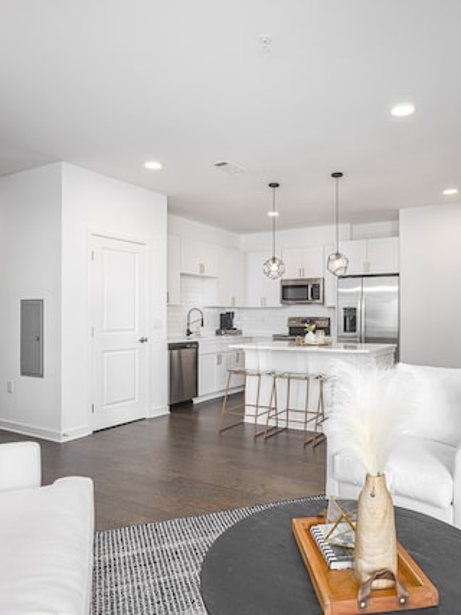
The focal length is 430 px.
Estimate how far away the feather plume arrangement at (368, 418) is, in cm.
105.2
